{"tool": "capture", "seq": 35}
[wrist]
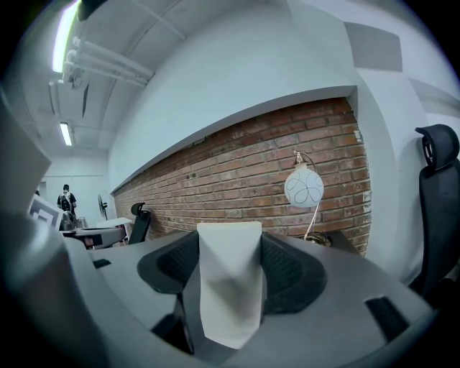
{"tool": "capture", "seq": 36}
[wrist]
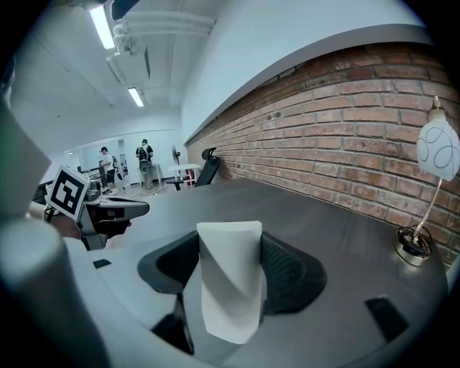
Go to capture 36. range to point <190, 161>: 3.816 meters
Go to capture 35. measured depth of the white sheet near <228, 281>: 0.081 meters
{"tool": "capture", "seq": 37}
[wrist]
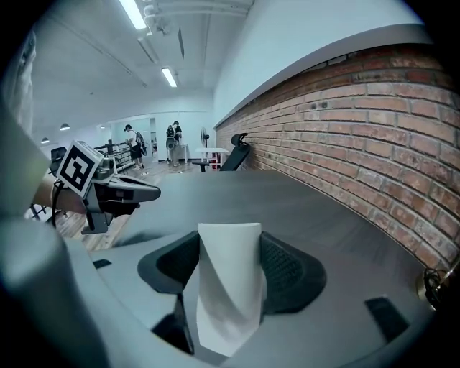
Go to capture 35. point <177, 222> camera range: 0.913 meters
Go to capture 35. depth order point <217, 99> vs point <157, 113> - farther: point <157, 113>
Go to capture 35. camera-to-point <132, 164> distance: 1.132 meters
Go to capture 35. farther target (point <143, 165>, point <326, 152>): point <143, 165>
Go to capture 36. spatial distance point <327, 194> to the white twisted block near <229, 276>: 0.555 meters
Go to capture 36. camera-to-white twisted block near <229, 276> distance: 0.077 meters
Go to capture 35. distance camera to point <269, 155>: 0.545 meters
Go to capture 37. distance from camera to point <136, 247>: 0.174 meters
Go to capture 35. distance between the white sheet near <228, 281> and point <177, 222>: 1.001 meters
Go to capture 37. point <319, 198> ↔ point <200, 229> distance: 0.533 meters
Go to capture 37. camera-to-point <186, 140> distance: 4.155 meters
